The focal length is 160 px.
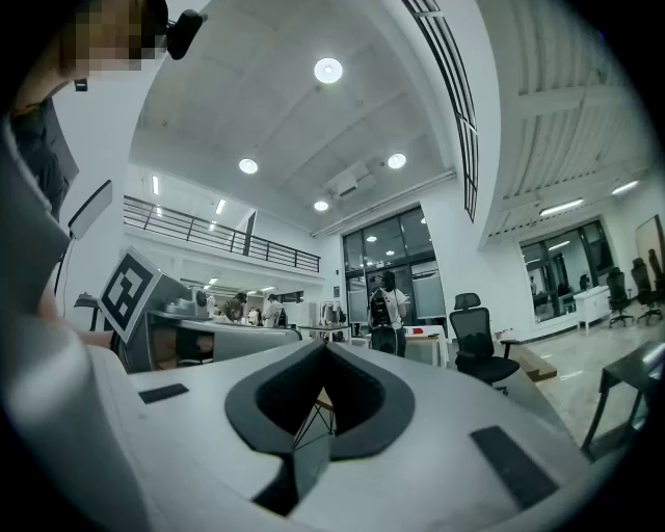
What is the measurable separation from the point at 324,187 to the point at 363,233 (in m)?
2.282

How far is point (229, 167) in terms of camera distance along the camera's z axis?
4.330 metres

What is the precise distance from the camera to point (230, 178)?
4.422 meters

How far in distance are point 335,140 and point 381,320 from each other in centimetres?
470.9

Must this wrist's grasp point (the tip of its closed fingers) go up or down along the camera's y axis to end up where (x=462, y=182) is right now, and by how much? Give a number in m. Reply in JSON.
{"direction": "up", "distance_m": 2.249}

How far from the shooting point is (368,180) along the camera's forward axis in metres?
4.576

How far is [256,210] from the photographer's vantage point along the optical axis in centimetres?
550.7

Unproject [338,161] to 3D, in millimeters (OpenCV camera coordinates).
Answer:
(293, -3259, 4450)

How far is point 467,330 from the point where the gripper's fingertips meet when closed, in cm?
199.0

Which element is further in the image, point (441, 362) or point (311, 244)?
point (311, 244)

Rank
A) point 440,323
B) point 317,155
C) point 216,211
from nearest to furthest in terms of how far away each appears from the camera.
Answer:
point 440,323, point 317,155, point 216,211

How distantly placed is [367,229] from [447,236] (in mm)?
2917

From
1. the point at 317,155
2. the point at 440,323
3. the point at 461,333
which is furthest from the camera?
the point at 317,155

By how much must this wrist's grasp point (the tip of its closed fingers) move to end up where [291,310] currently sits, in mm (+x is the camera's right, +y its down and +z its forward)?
(-1721, 2062, 6860)

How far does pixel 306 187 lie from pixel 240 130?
9.407 ft

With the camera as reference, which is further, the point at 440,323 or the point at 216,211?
the point at 216,211

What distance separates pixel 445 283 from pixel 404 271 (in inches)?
52.06

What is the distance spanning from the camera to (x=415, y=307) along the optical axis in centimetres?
429.7

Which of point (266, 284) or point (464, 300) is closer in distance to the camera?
point (464, 300)

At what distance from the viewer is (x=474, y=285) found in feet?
10.163

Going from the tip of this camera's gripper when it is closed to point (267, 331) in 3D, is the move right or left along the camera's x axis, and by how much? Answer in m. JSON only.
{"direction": "left", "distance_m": 0.046}

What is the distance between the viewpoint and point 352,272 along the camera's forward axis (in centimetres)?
597.8

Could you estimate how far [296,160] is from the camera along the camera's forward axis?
436.8cm

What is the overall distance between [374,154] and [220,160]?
5.022 m

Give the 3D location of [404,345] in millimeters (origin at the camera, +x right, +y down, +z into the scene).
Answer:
(886, 952, 1614)

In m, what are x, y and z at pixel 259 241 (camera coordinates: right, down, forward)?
(-2.424, -0.791, 5.166)

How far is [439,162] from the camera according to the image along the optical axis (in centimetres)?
370.1
